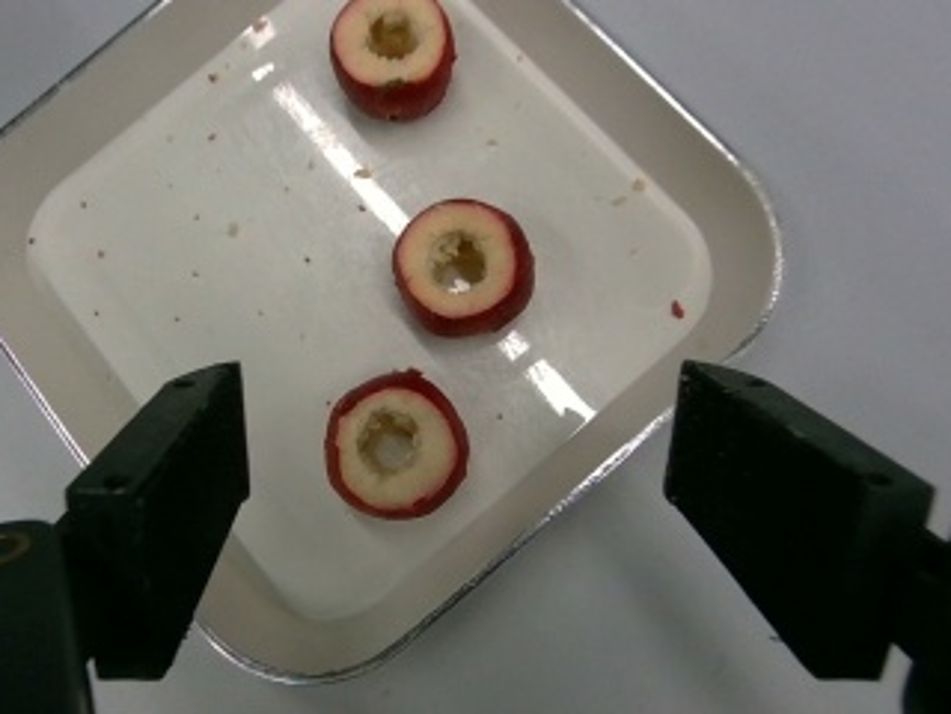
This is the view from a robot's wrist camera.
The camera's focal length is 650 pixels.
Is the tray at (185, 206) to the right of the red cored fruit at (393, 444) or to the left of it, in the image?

left

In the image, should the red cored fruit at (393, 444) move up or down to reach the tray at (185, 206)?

up

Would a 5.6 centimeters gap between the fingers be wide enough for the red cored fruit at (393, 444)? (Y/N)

Y.

